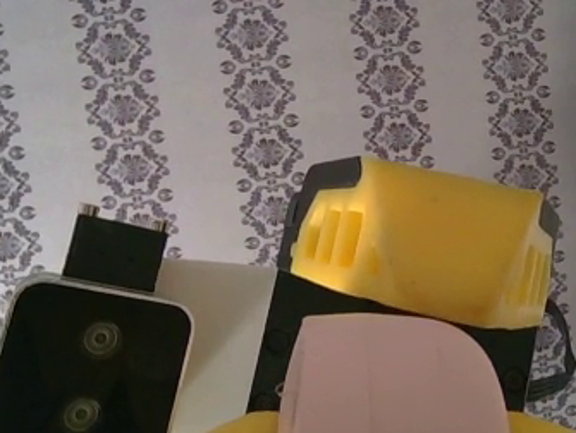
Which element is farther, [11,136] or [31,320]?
[11,136]

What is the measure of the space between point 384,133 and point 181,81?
212 millimetres

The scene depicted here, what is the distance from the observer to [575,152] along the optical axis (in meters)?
0.69

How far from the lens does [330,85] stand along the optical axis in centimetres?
69.6

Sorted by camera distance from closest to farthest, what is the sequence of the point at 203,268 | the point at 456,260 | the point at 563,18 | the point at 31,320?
1. the point at 456,260
2. the point at 31,320
3. the point at 203,268
4. the point at 563,18

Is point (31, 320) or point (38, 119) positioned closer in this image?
point (31, 320)

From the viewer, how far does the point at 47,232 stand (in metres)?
0.72

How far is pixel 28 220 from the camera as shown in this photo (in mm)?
721

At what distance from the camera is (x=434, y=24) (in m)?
0.68

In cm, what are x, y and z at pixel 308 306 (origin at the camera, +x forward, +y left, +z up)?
(17.4, -0.6, -2.3)

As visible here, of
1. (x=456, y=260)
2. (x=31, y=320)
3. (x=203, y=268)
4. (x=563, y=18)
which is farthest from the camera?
(x=563, y=18)

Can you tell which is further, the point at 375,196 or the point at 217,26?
the point at 217,26

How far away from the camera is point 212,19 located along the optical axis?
0.69 m

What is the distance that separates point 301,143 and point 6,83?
0.29 metres

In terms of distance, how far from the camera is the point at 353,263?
125 millimetres

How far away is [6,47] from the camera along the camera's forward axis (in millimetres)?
699

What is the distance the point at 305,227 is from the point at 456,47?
589 mm

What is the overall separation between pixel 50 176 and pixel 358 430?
684mm

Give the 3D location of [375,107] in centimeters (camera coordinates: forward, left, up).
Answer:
(69.7, -9.2, 11.4)

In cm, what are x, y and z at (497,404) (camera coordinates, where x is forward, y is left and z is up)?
(8.2, -2.6, -2.3)

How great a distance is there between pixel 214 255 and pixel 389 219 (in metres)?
0.61

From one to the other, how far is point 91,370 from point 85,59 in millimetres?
586

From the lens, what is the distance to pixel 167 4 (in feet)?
2.26
